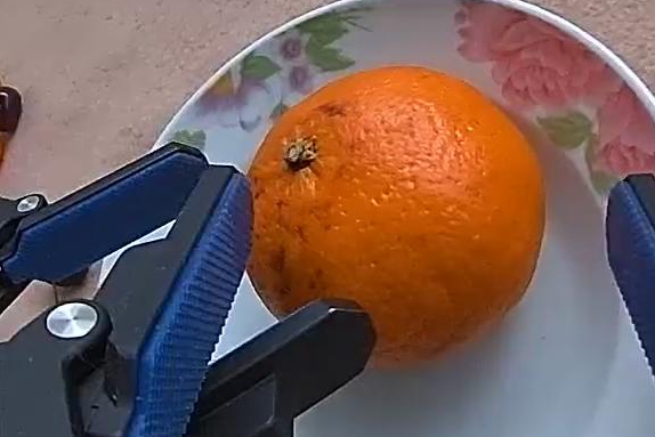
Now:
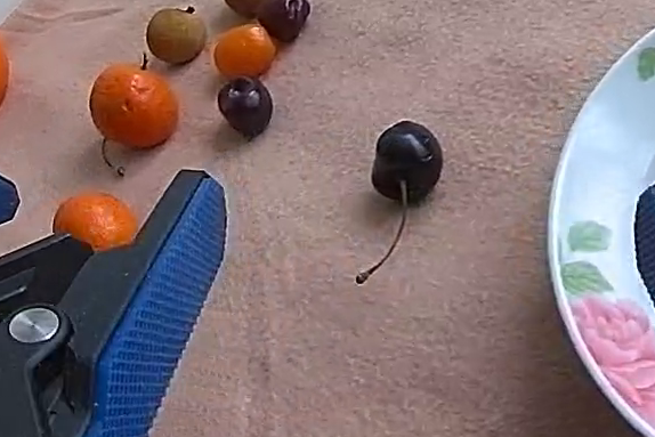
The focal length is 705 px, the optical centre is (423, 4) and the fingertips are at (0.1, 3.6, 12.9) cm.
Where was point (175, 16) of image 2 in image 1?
out of view
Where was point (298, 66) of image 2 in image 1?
[17, 157]
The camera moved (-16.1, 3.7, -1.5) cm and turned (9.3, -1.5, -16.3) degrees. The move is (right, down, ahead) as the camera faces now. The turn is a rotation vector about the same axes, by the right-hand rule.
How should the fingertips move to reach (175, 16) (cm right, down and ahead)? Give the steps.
Same point in image 1: out of view, so can't triangulate
Depth by eye ≈ 32.9 cm
Right of the camera ≈ -12.1 cm
Down from the camera ≈ 0.6 cm
Offset = (right, down, depth) - fingertips = (-12.1, 0.6, 32.9) - (0.1, 3.6, 12.9) = (-12.2, -3.0, 20.0) cm
Between the fingers? no
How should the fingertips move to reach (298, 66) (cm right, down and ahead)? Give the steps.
Same point in image 1: (17, 157)
Lens distortion: too large to triangulate
Depth by eye ≈ 31.2 cm
Right of the camera = (x - centre x) · depth / focal length = (298 - 423) · 31.2 / 705 = -5.5 cm
Down from the camera = (y - centre y) · depth / focal length = (66 - 4) · 31.2 / 705 = 2.7 cm
Offset = (right, down, depth) - fingertips = (-5.5, 2.7, 31.2) - (0.1, 3.6, 12.9) = (-5.6, -0.9, 18.3) cm
Between the fingers? no
